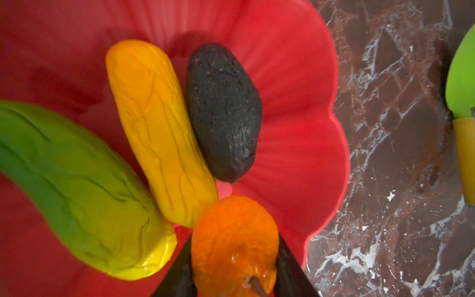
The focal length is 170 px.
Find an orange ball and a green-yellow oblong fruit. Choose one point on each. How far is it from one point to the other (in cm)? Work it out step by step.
Orange ball: pixel (235, 239), depth ≈ 7.0 cm
Green-yellow oblong fruit: pixel (93, 199), depth ≈ 8.9 cm
Gap in the image plane ≈ 7.7 cm
Depth gap = 8.9 - 7.0 = 1.9 cm
Total distance = sqrt(gap in the image plane^2 + depth gap^2) = sqrt(7.7^2 + 1.9^2) = 7.9 cm
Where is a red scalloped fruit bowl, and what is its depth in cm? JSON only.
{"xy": [58, 36], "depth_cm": 10.3}
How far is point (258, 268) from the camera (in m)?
0.066
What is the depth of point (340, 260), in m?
0.190
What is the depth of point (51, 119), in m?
0.090
